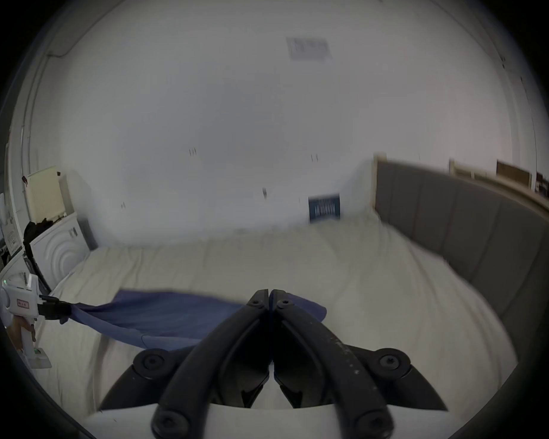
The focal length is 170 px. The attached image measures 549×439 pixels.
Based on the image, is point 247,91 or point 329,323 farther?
point 247,91

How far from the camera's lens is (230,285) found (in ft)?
1.610

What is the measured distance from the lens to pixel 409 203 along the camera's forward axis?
1.702 ft

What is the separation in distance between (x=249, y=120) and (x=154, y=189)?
2.193 feet

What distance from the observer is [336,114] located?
724mm

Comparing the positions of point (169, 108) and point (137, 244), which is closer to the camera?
point (169, 108)

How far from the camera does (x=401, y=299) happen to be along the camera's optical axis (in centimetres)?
31.1

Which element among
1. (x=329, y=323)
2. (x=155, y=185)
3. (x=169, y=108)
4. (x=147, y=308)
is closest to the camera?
(x=329, y=323)

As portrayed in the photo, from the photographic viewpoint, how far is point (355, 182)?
86.1 centimetres

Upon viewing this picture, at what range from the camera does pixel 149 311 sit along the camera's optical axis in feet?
1.157

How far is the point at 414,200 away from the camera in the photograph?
1.618 ft

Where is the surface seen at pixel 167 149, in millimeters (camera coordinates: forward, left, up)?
(749, 580, 380)

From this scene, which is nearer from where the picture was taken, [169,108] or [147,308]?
[147,308]

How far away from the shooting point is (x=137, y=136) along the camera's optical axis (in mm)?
698

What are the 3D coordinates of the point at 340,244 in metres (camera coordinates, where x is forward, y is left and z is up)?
(0.613, -0.255, -0.097)

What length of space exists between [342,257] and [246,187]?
1.874 feet

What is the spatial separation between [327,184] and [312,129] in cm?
29.9

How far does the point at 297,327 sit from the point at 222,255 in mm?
649

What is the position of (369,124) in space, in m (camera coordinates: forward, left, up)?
(0.736, -0.523, 0.522)

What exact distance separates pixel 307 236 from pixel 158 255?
730 millimetres

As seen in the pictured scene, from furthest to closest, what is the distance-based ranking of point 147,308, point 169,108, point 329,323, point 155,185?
point 155,185
point 169,108
point 147,308
point 329,323

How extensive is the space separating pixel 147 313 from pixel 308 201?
0.858 m

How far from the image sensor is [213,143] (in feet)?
2.492
